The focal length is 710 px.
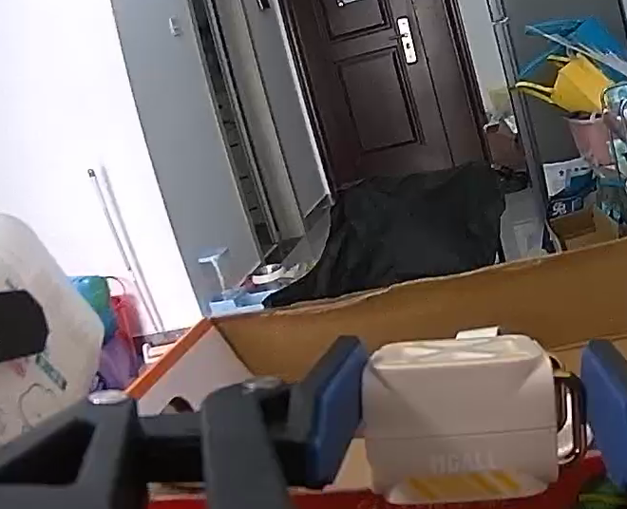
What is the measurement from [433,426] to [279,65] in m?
4.649

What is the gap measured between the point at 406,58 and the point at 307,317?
4.371 metres

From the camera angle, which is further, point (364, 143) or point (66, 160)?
point (364, 143)

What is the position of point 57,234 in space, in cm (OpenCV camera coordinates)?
(-116.0, -6.9, 304.1)

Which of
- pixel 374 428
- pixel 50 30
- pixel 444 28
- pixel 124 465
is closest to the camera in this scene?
pixel 124 465

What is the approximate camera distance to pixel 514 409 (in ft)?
0.404

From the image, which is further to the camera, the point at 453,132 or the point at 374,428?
the point at 453,132

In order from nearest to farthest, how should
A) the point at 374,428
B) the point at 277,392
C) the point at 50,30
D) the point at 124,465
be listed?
1. the point at 124,465
2. the point at 277,392
3. the point at 374,428
4. the point at 50,30

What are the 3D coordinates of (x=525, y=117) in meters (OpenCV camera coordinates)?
(0.904, -0.589, 2.901)

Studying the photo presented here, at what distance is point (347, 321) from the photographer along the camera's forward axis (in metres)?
0.499

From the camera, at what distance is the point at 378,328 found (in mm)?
493

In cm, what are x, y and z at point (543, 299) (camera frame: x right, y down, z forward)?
(15.1, 3.1, 44.9)

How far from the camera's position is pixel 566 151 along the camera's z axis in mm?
2861

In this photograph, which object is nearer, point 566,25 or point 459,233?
point 459,233

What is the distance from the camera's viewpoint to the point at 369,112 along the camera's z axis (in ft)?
15.709

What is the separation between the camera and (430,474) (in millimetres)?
129

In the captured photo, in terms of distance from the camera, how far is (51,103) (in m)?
2.860

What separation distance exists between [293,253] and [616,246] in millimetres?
3493

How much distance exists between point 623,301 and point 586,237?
1882 millimetres

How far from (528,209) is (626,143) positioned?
145.0 centimetres

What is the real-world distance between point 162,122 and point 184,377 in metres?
2.689

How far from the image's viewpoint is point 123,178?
2887 mm

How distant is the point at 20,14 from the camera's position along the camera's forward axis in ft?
9.094
